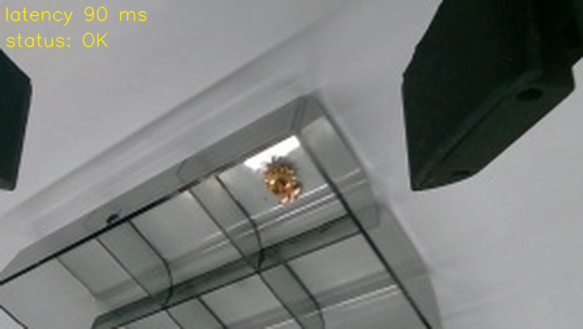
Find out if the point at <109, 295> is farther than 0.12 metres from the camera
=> Yes
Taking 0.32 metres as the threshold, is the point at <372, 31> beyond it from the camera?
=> No
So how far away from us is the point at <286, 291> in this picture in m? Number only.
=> 0.245
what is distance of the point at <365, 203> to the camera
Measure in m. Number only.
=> 0.206
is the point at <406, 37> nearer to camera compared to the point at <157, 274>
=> Yes
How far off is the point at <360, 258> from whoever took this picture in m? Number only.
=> 0.251
